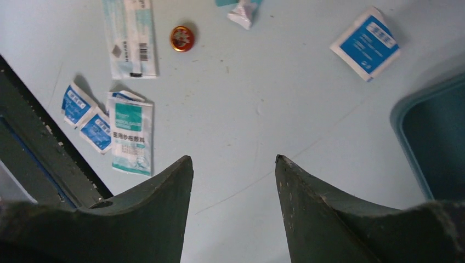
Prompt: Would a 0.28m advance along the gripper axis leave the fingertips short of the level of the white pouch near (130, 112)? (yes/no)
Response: no

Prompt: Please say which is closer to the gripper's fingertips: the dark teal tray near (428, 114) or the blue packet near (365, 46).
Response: the blue packet

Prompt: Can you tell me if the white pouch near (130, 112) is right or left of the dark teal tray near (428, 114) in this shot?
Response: left

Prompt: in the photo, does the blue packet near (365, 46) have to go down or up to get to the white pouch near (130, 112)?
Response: down

